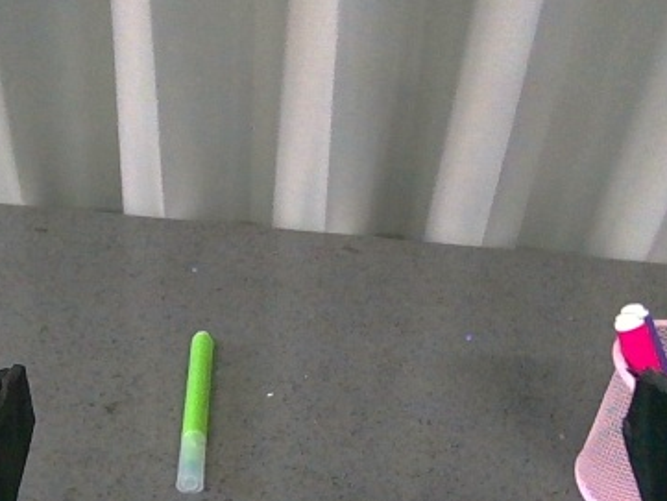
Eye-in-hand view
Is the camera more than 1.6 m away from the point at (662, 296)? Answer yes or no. No
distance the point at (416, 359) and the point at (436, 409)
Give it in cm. 5.1 cm
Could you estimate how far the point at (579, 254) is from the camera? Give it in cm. 74.6 cm.
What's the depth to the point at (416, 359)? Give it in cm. Maybe 55.2 cm.
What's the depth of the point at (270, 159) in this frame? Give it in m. Around 0.684 m.
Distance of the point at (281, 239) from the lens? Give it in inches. 27.0 in or so.
